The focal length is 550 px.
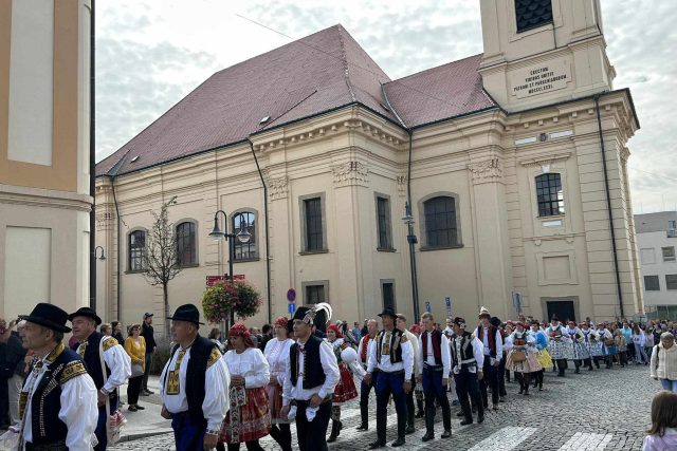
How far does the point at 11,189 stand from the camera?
10531mm

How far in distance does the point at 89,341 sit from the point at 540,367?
1077cm

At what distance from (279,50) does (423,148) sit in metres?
12.8

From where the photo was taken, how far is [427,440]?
8.47 metres

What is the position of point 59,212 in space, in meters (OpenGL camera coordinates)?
(-5.72, 0.26, -11.23)

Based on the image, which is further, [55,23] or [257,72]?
[257,72]

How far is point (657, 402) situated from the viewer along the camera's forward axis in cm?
408

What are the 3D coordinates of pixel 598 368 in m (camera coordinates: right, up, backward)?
(8.70, -4.79, -18.34)

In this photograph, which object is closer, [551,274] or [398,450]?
[398,450]

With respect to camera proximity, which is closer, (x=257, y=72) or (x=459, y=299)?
(x=459, y=299)

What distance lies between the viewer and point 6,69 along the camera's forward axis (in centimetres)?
1085

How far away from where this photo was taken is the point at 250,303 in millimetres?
18984

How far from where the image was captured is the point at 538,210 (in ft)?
76.3

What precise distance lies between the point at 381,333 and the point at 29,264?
7132 mm

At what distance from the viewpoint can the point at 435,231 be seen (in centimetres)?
2461

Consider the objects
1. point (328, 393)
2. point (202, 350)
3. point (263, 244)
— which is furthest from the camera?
point (263, 244)

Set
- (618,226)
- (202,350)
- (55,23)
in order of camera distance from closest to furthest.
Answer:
(202,350)
(55,23)
(618,226)

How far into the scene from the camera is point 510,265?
76.3 feet

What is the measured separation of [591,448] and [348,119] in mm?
16445

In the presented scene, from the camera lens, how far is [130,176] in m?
30.9

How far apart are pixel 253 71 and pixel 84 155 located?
74.2 feet

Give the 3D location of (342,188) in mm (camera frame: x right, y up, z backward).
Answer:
(153, 1530, -22609)

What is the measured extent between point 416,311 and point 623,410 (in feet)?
42.0
